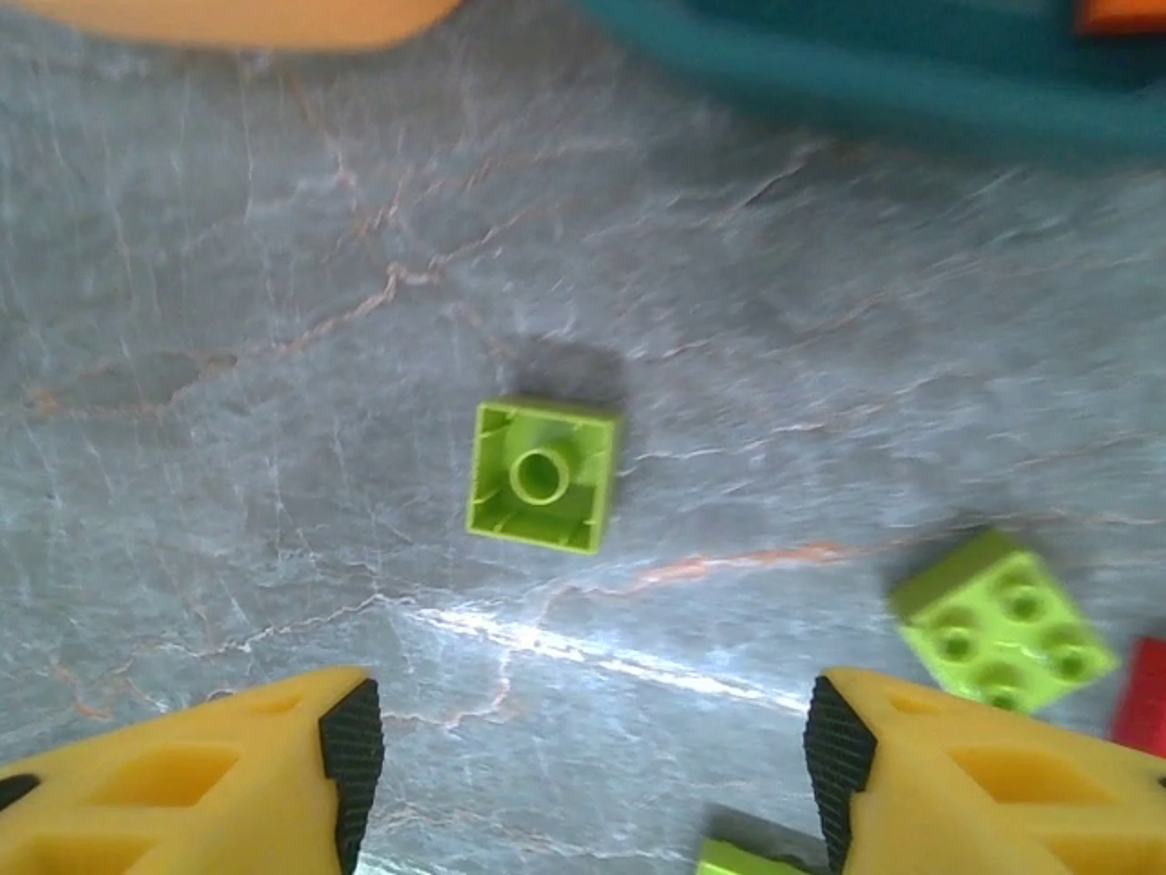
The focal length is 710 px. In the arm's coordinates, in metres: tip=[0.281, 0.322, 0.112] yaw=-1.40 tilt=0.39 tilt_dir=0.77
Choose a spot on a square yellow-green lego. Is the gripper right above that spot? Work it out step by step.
Square yellow-green lego: pixel (542, 474)
Where the gripper would land: (675, 521)
Gap right in the picture ≈ -0.030 m
Gap up in the picture ≈ 0.014 m
Picture right, in the arm's axes = (cos(yaw), sin(yaw)) = (cos(-1.40), sin(-1.40)) = (0.170, -0.985)
Picture up, in the arm's axes = (-sin(yaw), cos(yaw)) = (0.985, 0.170)
Move = gap right * picture right + gap up * picture up = -0.030 * (0.170, -0.985) + 0.014 * (0.985, 0.170) = (0.009, 0.032) m
Target = tip + move = (0.281, 0.322) + (0.009, 0.032) = (0.290, 0.354) m
Length of the move = sqrt(0.009^2 + 0.032^2) = 0.033 m
Lined up (within 0.02 m)? 0.033 >= 0.02, so no
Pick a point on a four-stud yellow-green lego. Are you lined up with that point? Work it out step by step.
Four-stud yellow-green lego: pixel (1001, 618)
Where the gripper would land: (675, 521)
Gap right in the picture ≈ 0.072 m
Gap up in the picture ≈ -0.012 m
Picture right, in the arm's axes = (cos(yaw), sin(yaw)) = (cos(-1.40), sin(-1.40)) = (0.170, -0.985)
Picture up, in the arm's axes = (-sin(yaw), cos(yaw)) = (0.985, 0.170)
Move = gap right * picture right + gap up * picture up = 0.072 * (0.170, -0.985) + (-0.012) * (0.985, 0.170) = (0.000, -0.073) m
Target = tip + move = (0.281, 0.322) + (0.000, -0.073) = (0.281, 0.249) m
Length of the move = sqrt(0.000^2 + (-0.073)^2) = 0.073 m
Lined up (within 0.02 m)? 0.073 >= 0.02, so no
